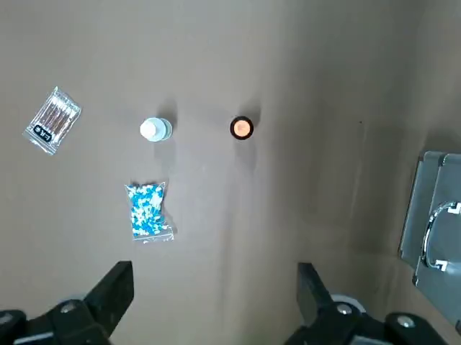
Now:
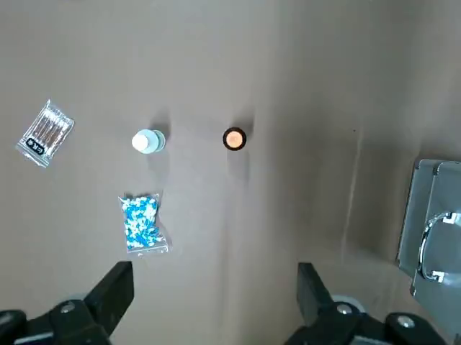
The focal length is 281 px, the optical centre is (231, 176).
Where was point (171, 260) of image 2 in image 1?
[176, 248]
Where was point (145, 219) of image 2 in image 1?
[151, 207]
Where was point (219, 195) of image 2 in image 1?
[225, 184]
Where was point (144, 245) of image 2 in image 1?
[150, 233]
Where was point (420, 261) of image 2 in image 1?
[424, 250]
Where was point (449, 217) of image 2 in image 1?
[454, 207]
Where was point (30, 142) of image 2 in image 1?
[37, 129]
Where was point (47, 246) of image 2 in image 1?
[54, 232]
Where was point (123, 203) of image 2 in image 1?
[129, 190]
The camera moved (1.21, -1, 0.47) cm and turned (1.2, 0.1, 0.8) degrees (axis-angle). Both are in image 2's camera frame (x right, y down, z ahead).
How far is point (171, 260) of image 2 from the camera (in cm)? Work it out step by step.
Same point in image 1: (176, 248)
Lens distortion: small
Without the rotation = (176, 248) rotated by (-1.2, -0.1, -0.8) degrees = (176, 255)
Disparity in x = 176 - 171 = 5 px, too small to triangulate
Depth by eye ~ 63.6 cm
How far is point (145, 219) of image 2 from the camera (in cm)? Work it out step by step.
Same point in image 1: (151, 207)
Lens distortion: small
Without the rotation = (151, 207) rotated by (-1.2, -0.1, -0.8) degrees = (151, 214)
Disparity in x = 151 - 145 = 6 px, too small to triangulate
Depth by eye ~ 61.2 cm
